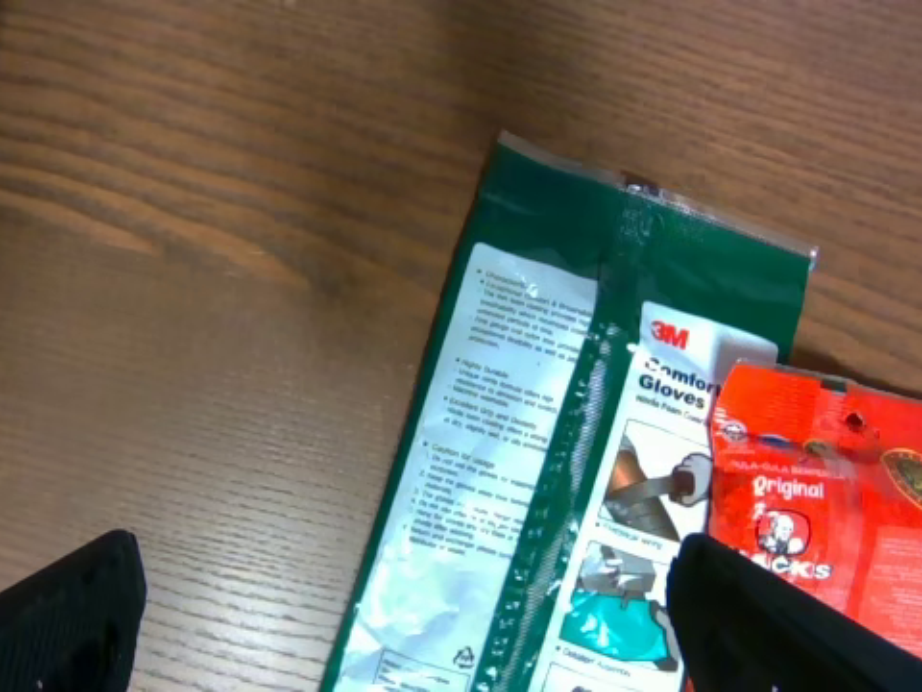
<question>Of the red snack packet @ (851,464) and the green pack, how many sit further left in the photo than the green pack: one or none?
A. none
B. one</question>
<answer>A</answer>
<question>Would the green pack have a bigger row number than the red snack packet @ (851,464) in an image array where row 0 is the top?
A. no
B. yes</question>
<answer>A</answer>
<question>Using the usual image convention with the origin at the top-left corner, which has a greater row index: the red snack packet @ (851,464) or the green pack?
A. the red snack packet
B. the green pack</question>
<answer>A</answer>
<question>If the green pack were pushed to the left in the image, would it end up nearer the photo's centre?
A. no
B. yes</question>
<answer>B</answer>
